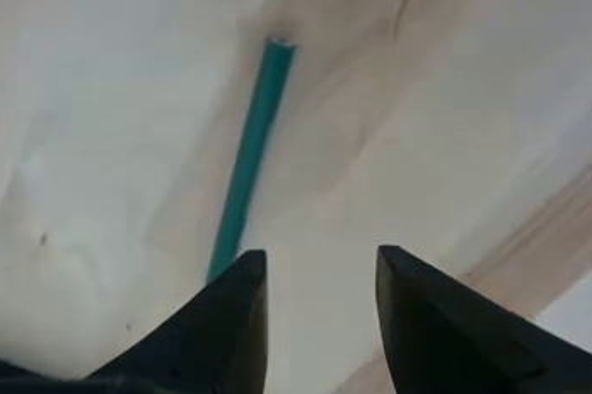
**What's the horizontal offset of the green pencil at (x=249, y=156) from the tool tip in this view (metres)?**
left by 0.016

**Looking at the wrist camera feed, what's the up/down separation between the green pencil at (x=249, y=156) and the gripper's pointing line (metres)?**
up by 0.006

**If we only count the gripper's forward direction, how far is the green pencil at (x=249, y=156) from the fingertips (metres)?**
0.058

